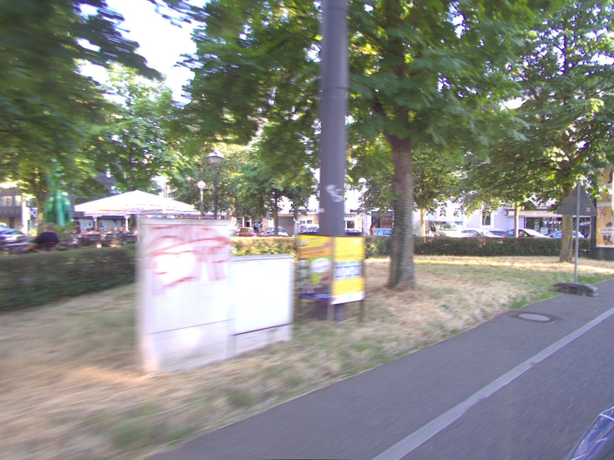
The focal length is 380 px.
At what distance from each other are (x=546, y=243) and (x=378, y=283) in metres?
13.6

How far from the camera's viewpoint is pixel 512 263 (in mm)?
12465

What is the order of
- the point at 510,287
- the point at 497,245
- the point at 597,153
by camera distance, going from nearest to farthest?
the point at 510,287 → the point at 597,153 → the point at 497,245

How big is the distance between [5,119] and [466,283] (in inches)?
433

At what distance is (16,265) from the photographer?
19.5 feet

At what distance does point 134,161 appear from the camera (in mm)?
24464

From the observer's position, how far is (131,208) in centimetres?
1984

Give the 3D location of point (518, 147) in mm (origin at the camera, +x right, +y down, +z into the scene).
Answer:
(7673, -2902, 13825)

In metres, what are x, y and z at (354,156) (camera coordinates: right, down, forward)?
(1.64, -2.49, 13.30)

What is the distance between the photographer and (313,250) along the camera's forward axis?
5269 millimetres

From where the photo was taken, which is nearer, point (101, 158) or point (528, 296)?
point (528, 296)

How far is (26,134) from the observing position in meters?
10.4

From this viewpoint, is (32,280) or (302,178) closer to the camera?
(32,280)

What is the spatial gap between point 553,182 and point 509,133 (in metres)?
3.03

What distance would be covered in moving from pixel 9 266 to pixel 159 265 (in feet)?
13.1

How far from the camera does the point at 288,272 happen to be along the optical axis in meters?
4.43

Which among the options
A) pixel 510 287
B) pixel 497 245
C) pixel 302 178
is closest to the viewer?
pixel 510 287

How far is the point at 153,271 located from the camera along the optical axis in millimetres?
3432

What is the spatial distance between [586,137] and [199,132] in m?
13.9

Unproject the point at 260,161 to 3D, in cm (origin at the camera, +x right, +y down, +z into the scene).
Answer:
(-132, -188, 1086)

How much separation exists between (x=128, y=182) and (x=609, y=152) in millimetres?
24126

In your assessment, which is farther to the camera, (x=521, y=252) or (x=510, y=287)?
(x=521, y=252)

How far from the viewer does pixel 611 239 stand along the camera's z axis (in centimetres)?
1604
